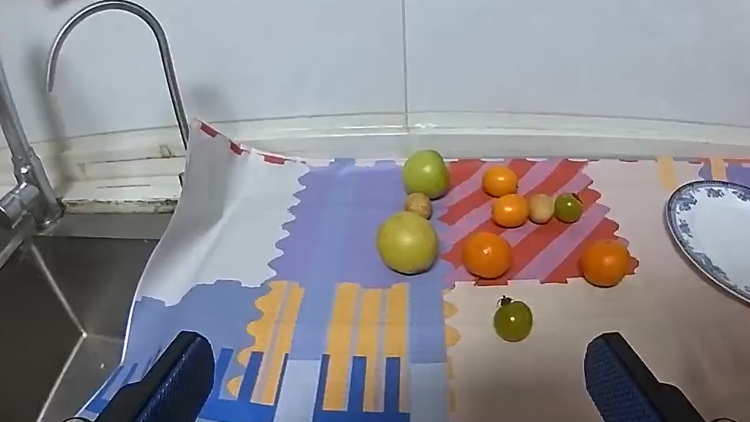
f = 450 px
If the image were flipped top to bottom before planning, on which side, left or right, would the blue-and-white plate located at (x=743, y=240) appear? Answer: Right
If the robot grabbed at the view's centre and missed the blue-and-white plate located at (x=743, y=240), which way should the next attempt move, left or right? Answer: Right
